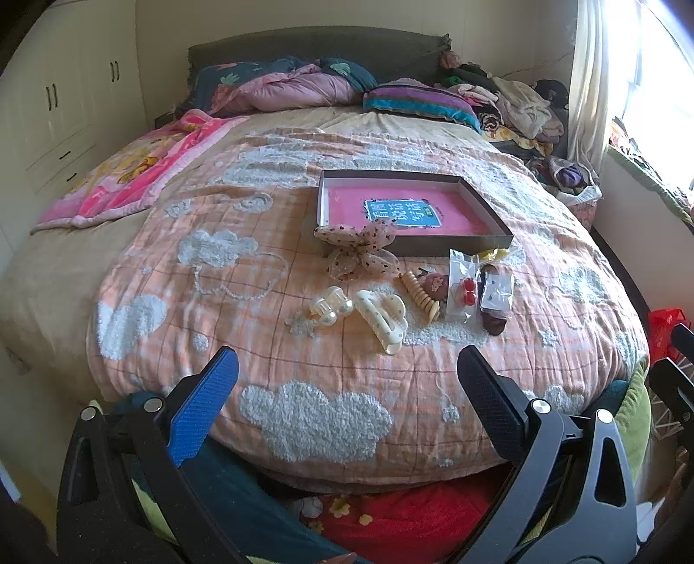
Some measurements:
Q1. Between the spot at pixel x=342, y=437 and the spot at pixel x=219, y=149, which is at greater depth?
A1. The spot at pixel x=219, y=149, it's more distant.

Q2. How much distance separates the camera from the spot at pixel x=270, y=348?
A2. 27.5 centimetres.

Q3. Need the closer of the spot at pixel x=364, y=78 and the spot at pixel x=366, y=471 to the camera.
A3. the spot at pixel x=366, y=471

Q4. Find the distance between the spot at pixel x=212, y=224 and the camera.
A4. 42.4 centimetres or so.

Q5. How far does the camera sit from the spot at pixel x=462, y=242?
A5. Maybe 35.9 centimetres.

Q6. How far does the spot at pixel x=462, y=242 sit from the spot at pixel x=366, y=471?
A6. About 32.4 centimetres apart.

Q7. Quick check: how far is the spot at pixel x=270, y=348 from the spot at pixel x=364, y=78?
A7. Roughly 147.3 centimetres.

